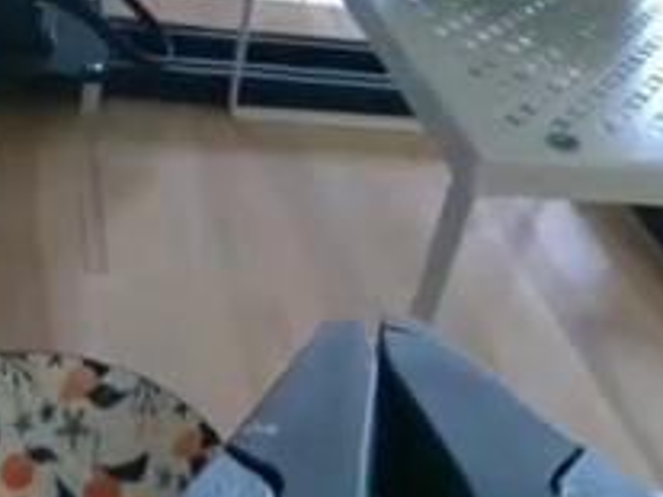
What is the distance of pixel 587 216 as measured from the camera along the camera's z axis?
1.964 feet

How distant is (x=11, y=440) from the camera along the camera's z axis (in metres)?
0.327

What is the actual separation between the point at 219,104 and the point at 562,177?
0.359 meters

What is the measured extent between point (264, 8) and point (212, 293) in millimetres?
300

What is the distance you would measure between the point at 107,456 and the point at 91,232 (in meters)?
0.175

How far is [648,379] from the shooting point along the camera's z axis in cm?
48.0

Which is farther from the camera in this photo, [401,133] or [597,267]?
[401,133]

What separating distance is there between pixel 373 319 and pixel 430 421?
0.392 m

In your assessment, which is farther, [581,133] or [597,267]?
[597,267]

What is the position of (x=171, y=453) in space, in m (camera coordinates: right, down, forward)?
(-0.049, 0.062, 0.321)

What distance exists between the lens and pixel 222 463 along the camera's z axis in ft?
0.240

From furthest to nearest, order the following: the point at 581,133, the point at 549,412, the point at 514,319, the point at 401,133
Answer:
the point at 401,133 > the point at 514,319 > the point at 549,412 > the point at 581,133

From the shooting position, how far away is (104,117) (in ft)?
1.895

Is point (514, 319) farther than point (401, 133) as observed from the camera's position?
No

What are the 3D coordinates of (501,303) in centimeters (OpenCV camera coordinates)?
(8.1, 2.5, 50.7)

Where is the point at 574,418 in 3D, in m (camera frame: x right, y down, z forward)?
(0.101, 0.070, 0.445)

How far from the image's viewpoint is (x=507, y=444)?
7.8 cm

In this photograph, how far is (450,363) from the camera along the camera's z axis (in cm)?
9.3

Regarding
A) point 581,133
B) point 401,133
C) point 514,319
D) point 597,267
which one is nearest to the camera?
point 581,133

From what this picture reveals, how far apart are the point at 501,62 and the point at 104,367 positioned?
16.2 centimetres

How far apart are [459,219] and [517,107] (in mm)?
41

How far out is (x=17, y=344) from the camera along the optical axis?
40.9 cm

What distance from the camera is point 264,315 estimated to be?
45.8 cm
